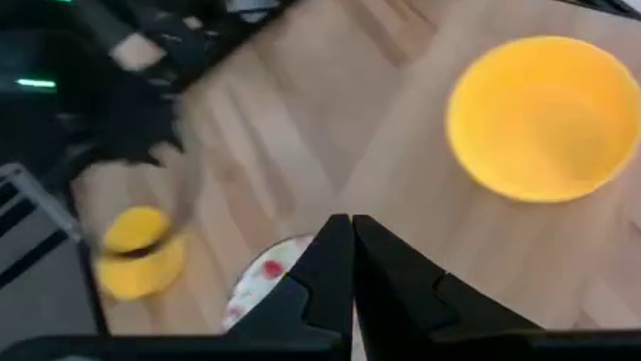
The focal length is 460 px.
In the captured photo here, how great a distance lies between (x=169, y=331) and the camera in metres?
0.600

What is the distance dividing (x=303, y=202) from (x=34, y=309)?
5.924ft

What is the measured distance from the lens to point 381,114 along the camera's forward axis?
57.4cm

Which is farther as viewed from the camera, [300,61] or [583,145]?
[300,61]

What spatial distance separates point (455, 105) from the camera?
13.05 inches

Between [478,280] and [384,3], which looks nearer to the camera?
[478,280]

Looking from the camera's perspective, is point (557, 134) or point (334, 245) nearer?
point (334, 245)

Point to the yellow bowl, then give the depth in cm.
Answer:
(549, 118), 33.0 cm

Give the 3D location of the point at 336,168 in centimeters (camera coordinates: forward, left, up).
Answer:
(57.7, -1.9, 1.6)

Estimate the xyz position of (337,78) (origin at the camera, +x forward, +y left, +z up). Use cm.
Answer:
(61.5, -2.3, 13.6)

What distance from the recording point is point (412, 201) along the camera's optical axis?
0.380 meters

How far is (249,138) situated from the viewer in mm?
641

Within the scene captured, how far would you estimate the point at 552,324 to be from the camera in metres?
0.318

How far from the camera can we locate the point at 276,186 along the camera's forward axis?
602mm

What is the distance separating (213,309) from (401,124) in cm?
34.6

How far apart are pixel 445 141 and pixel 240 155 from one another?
331 mm

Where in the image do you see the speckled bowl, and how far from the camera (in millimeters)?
[266,275], 323 millimeters

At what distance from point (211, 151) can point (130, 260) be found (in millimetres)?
182

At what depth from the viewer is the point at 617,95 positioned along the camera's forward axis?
292 millimetres
